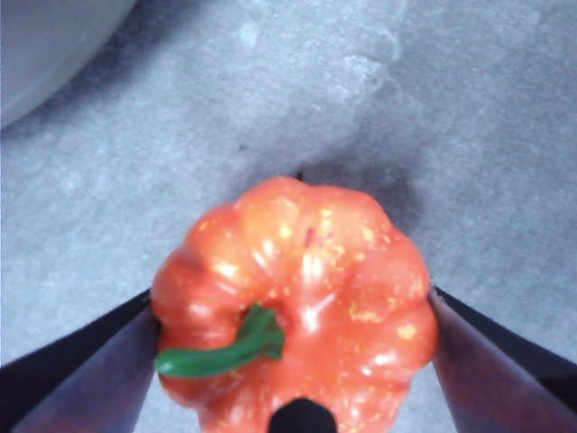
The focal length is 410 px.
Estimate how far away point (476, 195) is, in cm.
15.3
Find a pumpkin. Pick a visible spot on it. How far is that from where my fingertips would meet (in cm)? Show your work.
Where the fingertips would meet: pixel (295, 293), depth ≈ 13.4 cm
Pumpkin: pixel (297, 280), depth ≈ 10.1 cm
Forward = object depth - fingertip depth = 10.1 - 13.4 = -3.3 cm
Right of the fingertips ≈ 0.1 cm
Down from the fingertips ≈ -1.0 cm
Straight-line distance = √(forward² + right² + down²) = √((-3.3)² + 0.1² + (-1.0)²) = 3.4 cm
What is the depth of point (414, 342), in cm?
10.1
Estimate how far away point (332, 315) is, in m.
0.101
